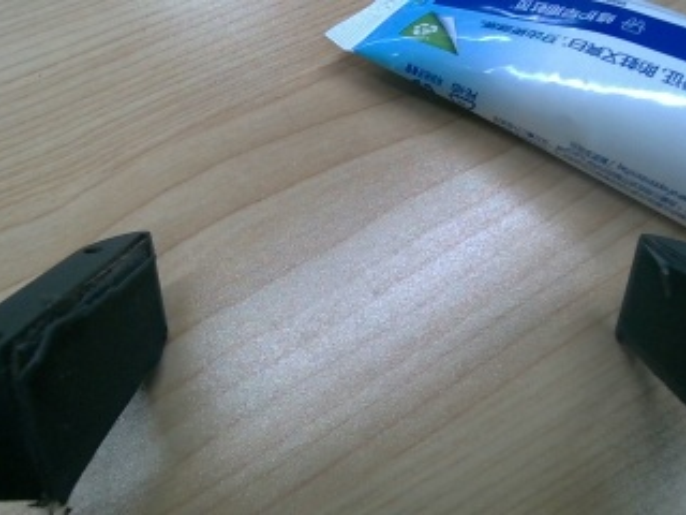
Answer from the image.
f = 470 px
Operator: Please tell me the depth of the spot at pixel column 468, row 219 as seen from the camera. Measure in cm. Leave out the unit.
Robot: 10.7
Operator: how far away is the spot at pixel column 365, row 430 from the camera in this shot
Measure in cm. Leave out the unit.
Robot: 9.0
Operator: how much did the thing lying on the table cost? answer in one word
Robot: unknown
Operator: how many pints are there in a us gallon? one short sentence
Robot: there are 8 pints in a us gallon.
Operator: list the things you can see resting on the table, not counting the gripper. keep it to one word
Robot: toothpaste
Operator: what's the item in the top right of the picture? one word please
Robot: tube
